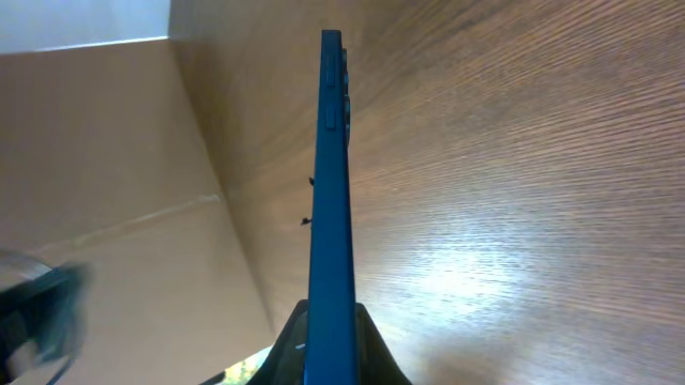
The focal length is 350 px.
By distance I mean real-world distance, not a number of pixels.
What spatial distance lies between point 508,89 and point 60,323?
34.1 centimetres

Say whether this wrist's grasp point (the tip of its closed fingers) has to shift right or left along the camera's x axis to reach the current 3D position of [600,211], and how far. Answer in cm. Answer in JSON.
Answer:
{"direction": "right", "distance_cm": 13.3}

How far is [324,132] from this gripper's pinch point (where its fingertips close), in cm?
5.4

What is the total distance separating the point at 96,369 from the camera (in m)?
0.71

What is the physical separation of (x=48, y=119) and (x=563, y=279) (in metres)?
0.92

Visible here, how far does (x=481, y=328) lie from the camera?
0.27m

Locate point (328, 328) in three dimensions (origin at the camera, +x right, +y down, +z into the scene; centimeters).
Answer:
(-0.2, 2.6, 6.7)

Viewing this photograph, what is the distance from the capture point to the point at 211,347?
2.678ft

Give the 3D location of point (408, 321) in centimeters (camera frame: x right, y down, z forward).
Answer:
(7.0, 13.2, 35.2)

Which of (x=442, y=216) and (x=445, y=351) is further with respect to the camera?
(x=445, y=351)

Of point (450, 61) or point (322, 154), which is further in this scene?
point (450, 61)

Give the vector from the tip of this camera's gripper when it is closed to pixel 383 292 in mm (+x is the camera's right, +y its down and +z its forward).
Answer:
(48, 74, 280)

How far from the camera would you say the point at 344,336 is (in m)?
0.07

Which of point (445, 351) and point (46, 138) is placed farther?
point (46, 138)

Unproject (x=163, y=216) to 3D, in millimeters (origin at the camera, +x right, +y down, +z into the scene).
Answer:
(-406, 57, 797)

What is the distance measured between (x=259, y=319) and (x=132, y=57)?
69.6cm

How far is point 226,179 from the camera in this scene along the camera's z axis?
80.2 centimetres

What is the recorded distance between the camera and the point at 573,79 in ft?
0.55

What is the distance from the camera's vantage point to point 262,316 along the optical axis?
87.7cm

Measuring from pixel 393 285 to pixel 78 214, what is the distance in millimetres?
711

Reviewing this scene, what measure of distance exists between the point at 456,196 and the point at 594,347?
0.12m

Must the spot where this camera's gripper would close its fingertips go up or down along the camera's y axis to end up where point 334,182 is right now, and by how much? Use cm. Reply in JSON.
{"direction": "up", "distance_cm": 3.7}

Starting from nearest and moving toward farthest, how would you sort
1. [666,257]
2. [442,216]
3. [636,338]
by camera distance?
[666,257], [636,338], [442,216]

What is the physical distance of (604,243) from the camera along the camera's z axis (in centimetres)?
17.8

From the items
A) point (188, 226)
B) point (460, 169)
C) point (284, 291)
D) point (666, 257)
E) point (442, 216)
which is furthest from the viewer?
point (188, 226)

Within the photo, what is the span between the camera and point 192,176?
0.83 m

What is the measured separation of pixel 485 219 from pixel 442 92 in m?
0.09
